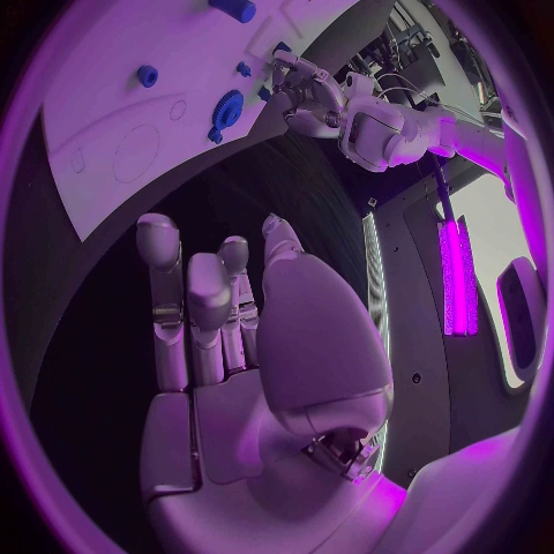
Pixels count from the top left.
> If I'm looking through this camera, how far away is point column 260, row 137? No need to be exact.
approx. 45 cm
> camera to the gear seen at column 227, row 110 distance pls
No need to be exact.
approx. 18 cm
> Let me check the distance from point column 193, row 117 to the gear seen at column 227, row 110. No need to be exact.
approx. 6 cm
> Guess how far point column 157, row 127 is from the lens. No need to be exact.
approx. 11 cm
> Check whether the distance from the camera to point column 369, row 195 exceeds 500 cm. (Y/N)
N
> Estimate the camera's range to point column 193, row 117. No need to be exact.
approx. 15 cm
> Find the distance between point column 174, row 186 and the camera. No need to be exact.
approx. 25 cm
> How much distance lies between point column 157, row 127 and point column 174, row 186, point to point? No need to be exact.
approx. 15 cm
